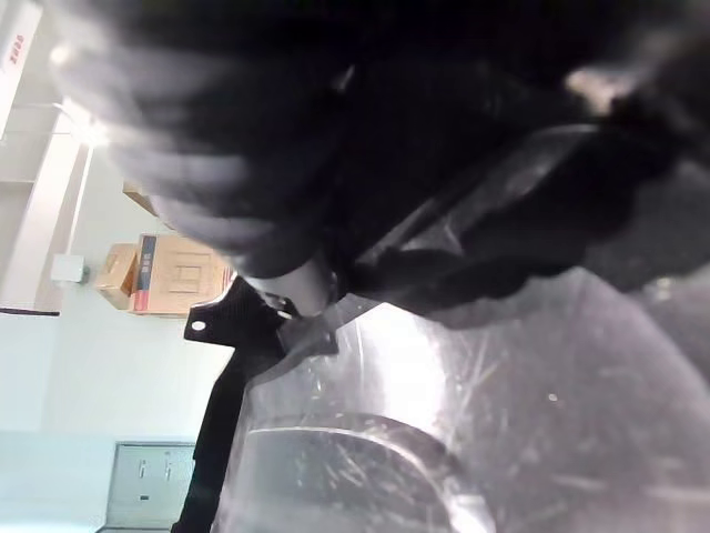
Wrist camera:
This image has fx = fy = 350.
Is the point at [572, 327] less than 140 millimeters from the camera? True or false? true
Which sits closer to the camera, the point at [680, 339] or the point at [405, 238], in this frame? the point at [680, 339]
How do the point at [693, 57] and the point at [587, 359] compare, which is closer to the camera? the point at [693, 57]
